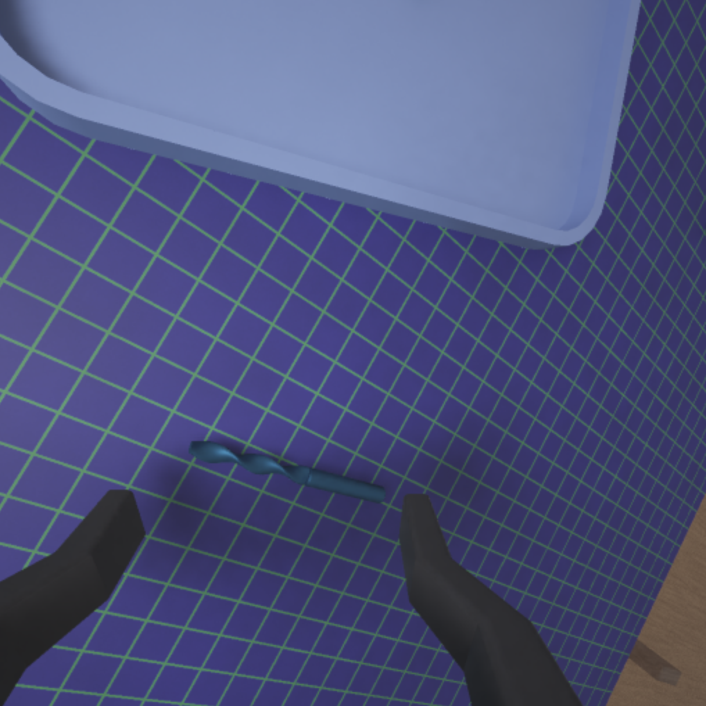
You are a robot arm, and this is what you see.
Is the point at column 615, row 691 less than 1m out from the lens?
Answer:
No
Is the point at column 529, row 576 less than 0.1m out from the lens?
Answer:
No
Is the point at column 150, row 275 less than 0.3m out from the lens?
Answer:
Yes
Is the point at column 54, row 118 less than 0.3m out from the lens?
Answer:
Yes
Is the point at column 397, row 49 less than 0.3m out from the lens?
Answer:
Yes
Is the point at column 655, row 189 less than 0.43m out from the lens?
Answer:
Yes
